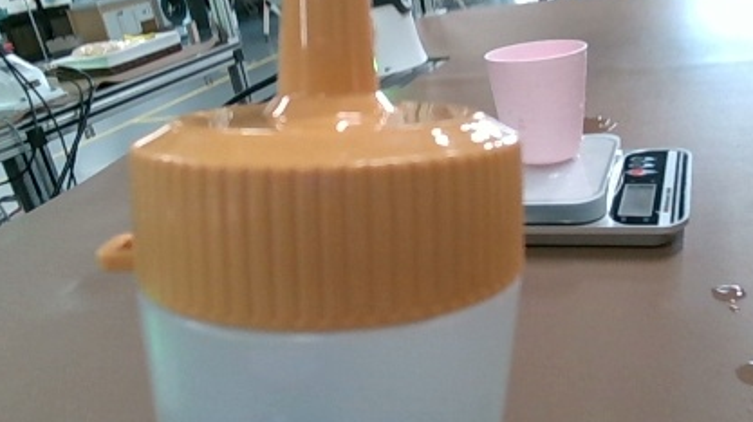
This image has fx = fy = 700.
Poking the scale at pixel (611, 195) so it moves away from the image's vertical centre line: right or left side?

left

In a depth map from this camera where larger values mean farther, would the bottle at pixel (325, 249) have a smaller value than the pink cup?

yes

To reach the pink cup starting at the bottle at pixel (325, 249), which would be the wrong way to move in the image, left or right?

left

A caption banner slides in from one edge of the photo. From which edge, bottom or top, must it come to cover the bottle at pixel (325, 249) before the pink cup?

bottom

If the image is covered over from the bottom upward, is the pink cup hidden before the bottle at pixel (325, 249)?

no

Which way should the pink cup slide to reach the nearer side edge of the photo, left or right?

right

